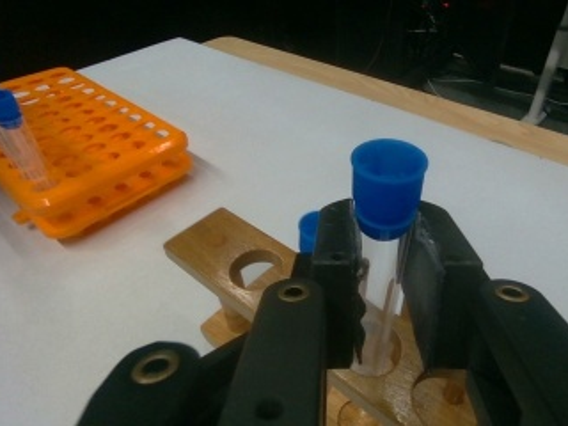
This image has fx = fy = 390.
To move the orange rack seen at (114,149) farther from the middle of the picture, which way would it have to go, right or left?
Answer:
left
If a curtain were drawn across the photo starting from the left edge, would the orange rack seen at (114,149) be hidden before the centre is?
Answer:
yes
